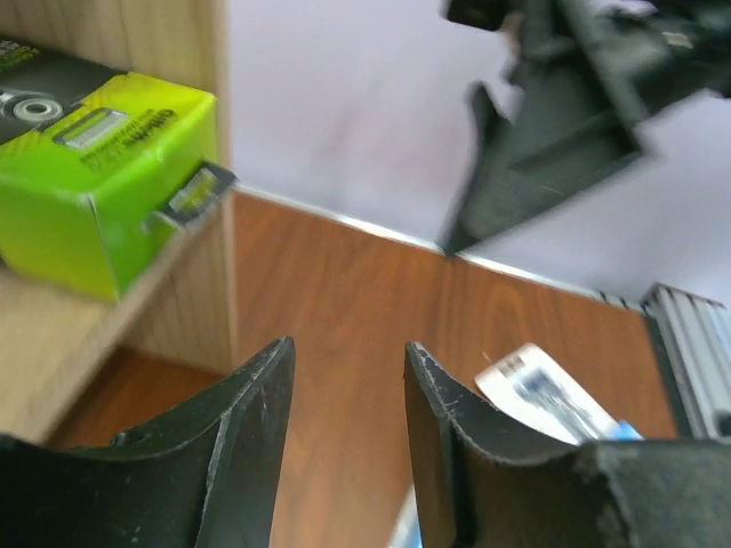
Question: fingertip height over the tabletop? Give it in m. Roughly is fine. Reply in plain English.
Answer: I'd estimate 0.25 meters.

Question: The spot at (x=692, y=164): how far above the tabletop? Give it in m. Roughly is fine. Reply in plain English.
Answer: It's 0.18 meters up.

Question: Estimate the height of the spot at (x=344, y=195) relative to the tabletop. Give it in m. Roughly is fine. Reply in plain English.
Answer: It's 0.00 meters up.

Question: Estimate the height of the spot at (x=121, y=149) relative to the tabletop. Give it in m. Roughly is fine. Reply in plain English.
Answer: Its height is 0.27 meters.

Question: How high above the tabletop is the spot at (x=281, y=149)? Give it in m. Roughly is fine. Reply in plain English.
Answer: It's 0.04 meters up.

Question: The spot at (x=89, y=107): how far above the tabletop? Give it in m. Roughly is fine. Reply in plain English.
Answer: It's 0.27 meters up.

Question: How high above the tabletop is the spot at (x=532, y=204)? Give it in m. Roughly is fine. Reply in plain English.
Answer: Its height is 0.27 meters.

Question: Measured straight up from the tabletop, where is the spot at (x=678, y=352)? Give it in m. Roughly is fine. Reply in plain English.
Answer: Its height is 0.00 meters.

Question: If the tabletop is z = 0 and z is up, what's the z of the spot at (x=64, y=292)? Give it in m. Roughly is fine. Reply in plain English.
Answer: It's 0.21 meters up.

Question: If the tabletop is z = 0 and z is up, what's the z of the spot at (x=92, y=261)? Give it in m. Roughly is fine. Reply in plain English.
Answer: It's 0.24 meters up.

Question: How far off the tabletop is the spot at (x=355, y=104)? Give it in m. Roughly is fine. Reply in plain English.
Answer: Its height is 0.14 meters.

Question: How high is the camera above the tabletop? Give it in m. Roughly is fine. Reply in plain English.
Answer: It's 0.37 meters up.

